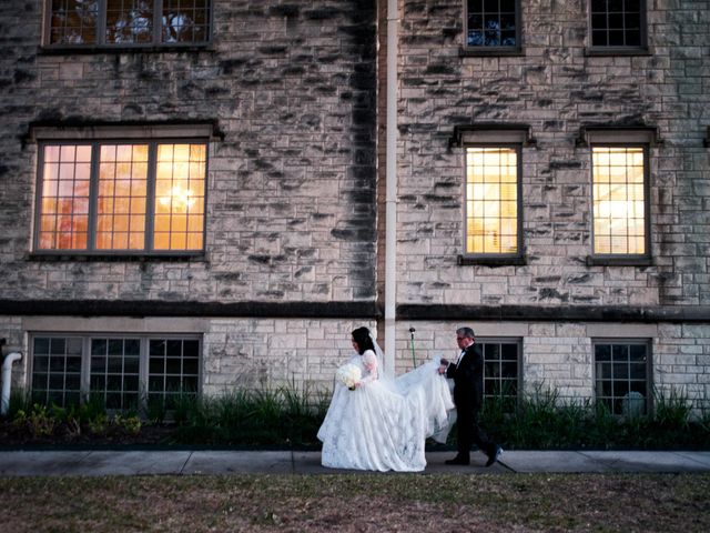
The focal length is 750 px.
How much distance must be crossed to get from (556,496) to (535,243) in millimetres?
6066

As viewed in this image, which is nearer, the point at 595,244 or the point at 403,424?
the point at 403,424

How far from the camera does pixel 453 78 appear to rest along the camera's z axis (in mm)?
13352

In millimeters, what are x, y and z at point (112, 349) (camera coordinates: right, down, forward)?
(-4203, 1433, 13062)

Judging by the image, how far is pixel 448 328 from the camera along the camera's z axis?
508 inches

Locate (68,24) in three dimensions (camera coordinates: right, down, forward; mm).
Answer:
(-5228, -4399, 13734)

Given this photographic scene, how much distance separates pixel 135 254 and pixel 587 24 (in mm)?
8941

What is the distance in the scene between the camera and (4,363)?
12648 millimetres

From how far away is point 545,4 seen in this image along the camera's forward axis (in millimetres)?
13453

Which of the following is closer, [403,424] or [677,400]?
[403,424]

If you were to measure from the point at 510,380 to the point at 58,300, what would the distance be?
25.9 ft

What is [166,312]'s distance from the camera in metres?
12.9

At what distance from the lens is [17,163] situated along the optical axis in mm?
13336

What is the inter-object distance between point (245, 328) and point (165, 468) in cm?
395

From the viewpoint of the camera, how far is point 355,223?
12875mm

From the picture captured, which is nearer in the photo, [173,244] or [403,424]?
[403,424]

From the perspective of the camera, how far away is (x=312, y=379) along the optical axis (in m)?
12.6

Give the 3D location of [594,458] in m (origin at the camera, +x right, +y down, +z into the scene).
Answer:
(3.19, 2.55, 10.05)

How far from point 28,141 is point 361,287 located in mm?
6422

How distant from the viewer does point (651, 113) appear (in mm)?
13234

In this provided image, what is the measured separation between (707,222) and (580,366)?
3337 mm
